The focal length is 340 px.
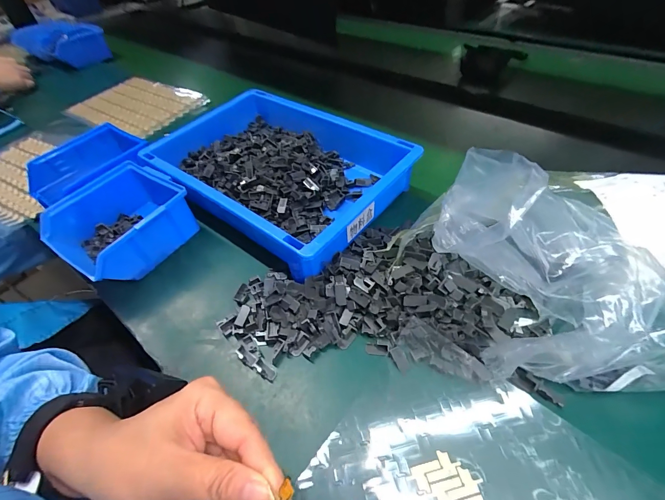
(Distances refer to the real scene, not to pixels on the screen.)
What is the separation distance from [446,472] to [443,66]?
2.505ft

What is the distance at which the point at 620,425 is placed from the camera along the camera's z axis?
0.254 m

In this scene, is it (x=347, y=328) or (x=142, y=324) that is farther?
(x=142, y=324)

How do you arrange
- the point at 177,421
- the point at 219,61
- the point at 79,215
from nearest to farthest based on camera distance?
the point at 177,421 < the point at 79,215 < the point at 219,61

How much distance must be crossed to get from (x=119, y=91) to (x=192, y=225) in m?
0.478

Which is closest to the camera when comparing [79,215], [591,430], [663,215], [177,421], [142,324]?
[177,421]

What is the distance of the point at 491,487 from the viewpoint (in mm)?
240

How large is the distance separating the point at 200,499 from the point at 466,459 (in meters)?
0.189

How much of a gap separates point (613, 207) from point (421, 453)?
226 millimetres

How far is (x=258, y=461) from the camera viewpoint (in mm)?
179

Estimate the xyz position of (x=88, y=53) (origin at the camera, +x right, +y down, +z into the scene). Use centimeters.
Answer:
(-58.1, -46.6, 80.3)

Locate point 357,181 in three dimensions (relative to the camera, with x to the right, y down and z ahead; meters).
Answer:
(0.033, -0.089, 0.441)

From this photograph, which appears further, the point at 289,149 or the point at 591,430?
the point at 289,149

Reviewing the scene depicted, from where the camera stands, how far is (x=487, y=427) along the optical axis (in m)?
0.263

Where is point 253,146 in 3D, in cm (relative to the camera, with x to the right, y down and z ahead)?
(-10.3, -13.6, 44.4)

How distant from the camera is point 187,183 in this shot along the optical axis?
0.389m

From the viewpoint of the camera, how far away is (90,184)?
1.408 ft

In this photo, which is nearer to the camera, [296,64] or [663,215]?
[663,215]

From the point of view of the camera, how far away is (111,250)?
34.4cm

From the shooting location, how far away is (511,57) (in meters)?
0.727

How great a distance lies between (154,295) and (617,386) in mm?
439

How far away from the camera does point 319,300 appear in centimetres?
33.2

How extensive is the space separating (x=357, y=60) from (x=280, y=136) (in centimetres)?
42.5
